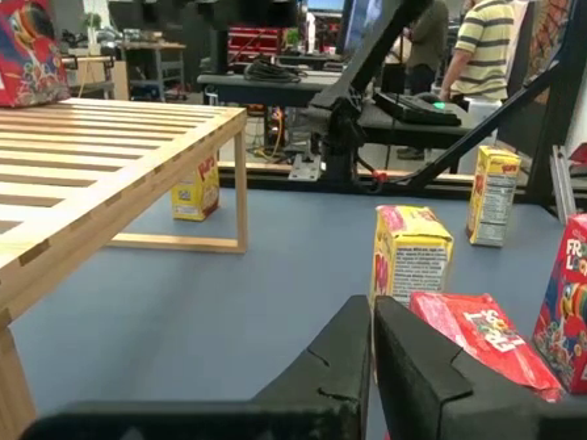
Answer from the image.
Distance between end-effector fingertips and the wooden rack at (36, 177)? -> 18.6 cm
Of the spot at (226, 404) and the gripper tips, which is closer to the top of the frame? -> the gripper tips
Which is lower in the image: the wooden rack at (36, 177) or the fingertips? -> the fingertips
